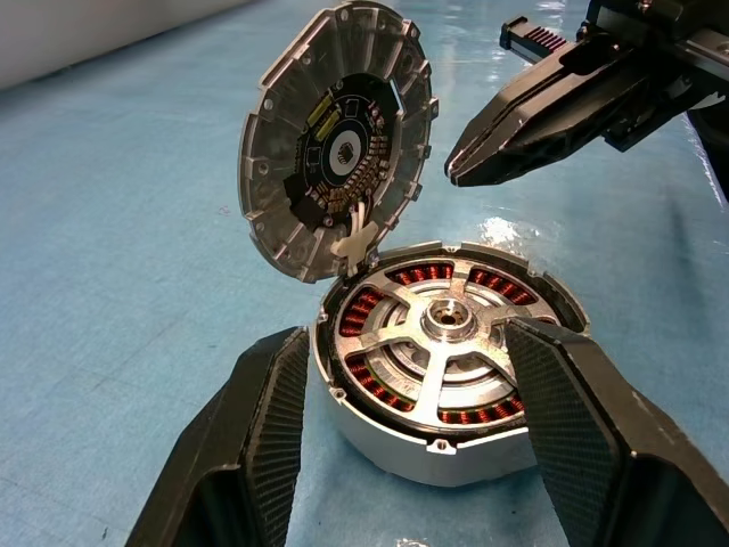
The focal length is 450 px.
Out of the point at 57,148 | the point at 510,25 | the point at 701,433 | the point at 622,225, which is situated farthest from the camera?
the point at 57,148

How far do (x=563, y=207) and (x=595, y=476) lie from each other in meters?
0.216

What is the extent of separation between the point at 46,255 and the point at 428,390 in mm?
224

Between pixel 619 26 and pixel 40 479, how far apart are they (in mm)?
256

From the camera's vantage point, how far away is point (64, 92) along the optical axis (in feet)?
1.336

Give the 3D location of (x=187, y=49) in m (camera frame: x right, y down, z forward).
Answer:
(-0.195, -0.250, 0.485)

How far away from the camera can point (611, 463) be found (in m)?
0.064

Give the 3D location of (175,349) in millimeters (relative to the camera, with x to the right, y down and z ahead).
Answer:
(-82, 31, 193)

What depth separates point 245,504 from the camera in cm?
6.5

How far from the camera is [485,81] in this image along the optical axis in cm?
38.1

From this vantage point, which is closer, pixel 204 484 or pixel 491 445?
pixel 204 484

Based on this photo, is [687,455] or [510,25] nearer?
[687,455]

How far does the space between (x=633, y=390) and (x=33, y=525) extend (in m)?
0.177

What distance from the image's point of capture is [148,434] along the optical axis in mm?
165

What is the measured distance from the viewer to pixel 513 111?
0.151 meters

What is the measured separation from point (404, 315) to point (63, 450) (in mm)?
133

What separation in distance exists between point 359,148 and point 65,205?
0.716ft

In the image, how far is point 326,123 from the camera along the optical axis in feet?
0.441

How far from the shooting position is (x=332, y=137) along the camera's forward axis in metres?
0.140

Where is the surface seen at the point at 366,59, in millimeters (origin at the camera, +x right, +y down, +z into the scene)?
(0, -65, 133)

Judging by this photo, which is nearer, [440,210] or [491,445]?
[491,445]

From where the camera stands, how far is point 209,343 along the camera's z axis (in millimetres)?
194

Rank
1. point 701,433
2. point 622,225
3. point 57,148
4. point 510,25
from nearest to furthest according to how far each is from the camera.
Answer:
1. point 701,433
2. point 510,25
3. point 622,225
4. point 57,148
